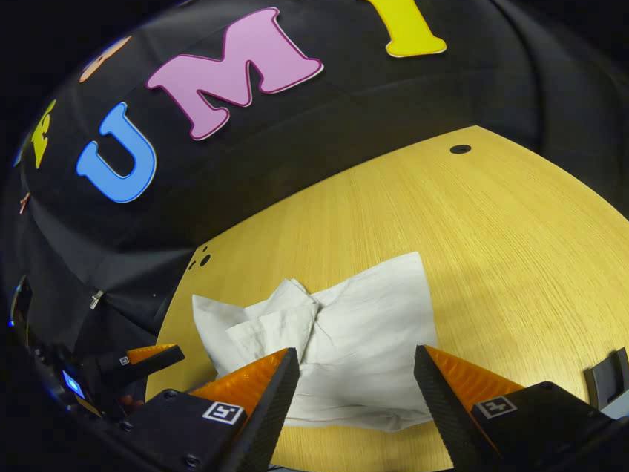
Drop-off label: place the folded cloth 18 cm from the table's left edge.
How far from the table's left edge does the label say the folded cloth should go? 18 cm
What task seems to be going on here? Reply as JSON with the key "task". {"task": "folding or handling a piece of white fabric"}
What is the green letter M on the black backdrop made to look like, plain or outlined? The letter M is pink rather than green, and it has an outline.
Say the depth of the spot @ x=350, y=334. About 28.5 cm.
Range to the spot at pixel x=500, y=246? About 25.0 cm.
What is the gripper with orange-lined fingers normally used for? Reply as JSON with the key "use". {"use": "grasping and moving objects"}
